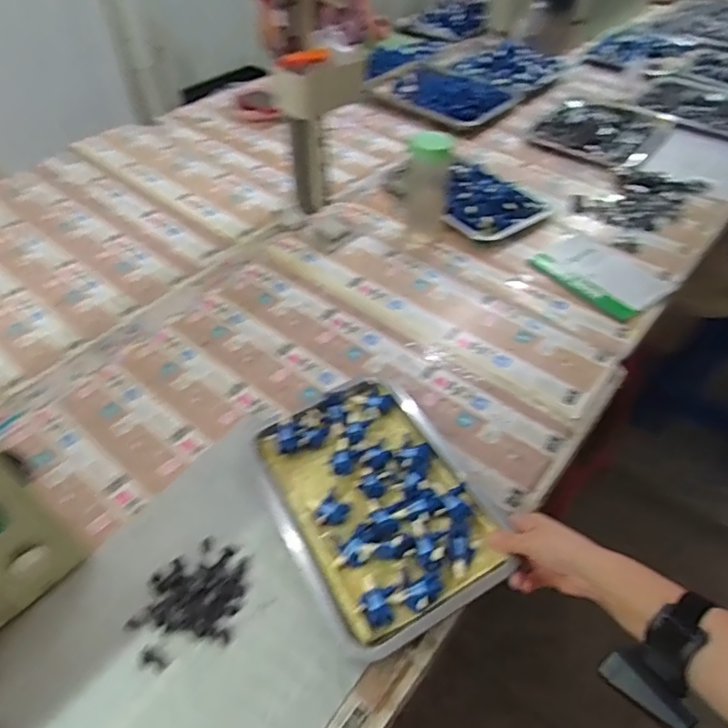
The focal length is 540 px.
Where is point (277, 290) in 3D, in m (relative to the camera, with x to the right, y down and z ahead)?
(-0.138, -0.117, 0.867)

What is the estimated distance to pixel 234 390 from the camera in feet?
2.425

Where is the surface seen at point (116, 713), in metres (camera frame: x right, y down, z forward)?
(-0.224, 0.316, 0.490)

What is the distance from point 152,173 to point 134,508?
2.464ft

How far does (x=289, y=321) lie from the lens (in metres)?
0.828

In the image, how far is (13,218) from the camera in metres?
1.031

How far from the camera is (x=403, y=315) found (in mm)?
835

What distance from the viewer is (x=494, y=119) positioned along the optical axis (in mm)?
1272

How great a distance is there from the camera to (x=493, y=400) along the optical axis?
0.719 meters

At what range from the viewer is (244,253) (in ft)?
3.093

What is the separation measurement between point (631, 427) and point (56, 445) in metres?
1.280

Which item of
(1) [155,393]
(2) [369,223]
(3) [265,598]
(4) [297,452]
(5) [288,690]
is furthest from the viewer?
(2) [369,223]

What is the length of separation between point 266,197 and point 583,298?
1.947 ft

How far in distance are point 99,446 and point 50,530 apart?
0.170 meters

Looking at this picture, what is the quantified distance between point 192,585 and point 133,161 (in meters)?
0.904

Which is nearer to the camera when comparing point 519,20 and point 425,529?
point 425,529

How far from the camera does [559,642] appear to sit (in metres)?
1.062

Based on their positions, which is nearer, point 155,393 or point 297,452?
point 297,452

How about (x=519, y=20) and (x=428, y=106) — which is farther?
(x=519, y=20)

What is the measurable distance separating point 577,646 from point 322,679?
0.745 meters

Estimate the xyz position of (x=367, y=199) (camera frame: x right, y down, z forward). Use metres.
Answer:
(0.006, -0.323, 1.063)

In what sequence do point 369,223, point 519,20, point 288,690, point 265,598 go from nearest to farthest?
point 288,690
point 265,598
point 369,223
point 519,20

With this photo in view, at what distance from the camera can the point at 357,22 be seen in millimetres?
1576
